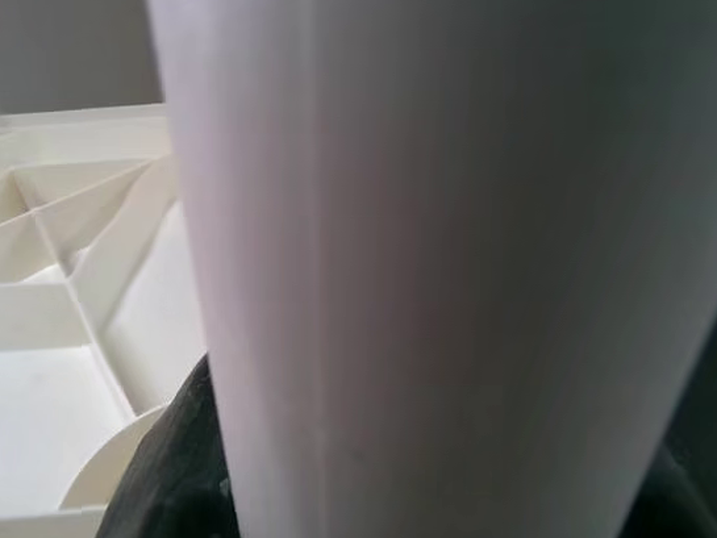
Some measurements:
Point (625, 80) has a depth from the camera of 4.3 centimetres.
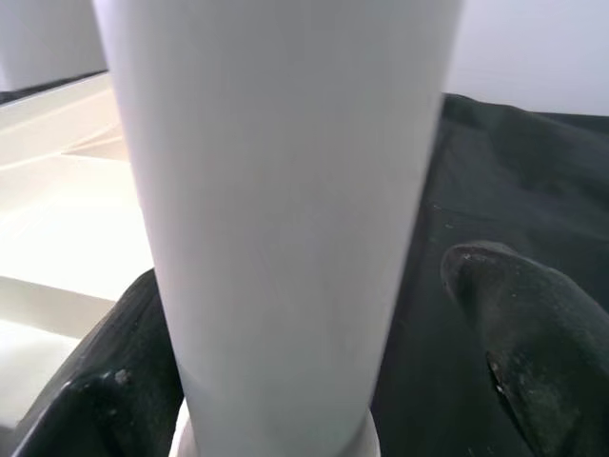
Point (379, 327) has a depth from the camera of 6.4 centimetres.
